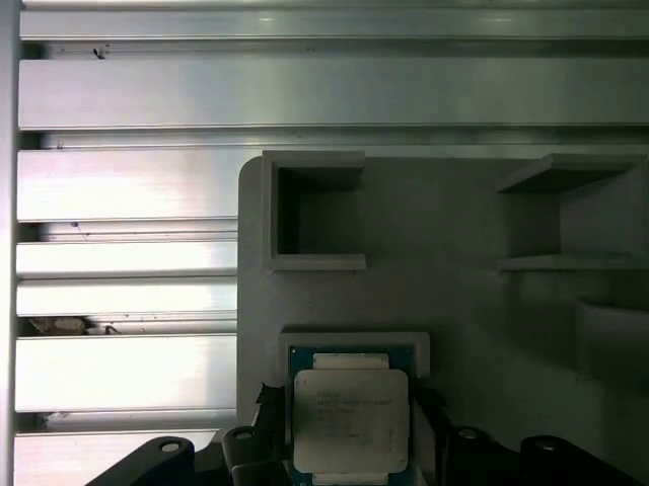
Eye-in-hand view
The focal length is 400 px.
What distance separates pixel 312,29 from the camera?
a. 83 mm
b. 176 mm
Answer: b
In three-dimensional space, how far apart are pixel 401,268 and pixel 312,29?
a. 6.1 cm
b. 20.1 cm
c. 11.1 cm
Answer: c
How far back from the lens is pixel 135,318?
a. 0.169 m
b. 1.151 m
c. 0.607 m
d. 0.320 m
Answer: a
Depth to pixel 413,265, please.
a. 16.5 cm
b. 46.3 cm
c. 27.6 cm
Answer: a
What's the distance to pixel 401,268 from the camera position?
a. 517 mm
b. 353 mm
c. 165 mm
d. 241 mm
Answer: c
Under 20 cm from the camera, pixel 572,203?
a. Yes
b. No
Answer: a
